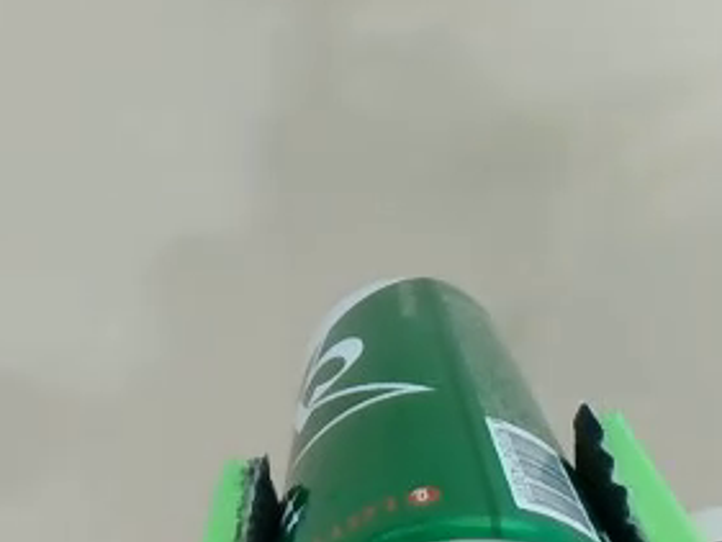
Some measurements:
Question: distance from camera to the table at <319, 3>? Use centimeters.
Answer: 33.5 centimeters

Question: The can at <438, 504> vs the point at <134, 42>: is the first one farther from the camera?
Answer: no

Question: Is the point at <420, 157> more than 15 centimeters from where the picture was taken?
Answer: yes

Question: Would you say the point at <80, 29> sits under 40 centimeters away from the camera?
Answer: yes

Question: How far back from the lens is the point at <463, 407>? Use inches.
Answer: 5.3 inches

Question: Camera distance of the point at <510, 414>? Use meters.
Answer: 0.137 meters

